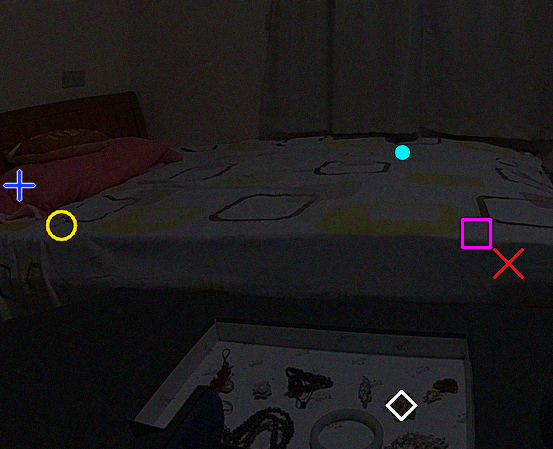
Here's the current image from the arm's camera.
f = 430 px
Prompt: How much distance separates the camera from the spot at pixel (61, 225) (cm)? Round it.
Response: 109 centimeters

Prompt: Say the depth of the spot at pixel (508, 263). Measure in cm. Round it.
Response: 61 centimeters

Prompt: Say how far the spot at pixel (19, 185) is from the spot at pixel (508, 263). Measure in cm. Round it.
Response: 154 centimeters

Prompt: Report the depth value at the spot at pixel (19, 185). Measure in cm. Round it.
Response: 137 centimeters

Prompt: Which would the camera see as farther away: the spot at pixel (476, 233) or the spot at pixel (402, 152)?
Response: the spot at pixel (402, 152)

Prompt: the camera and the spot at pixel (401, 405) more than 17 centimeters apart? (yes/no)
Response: yes

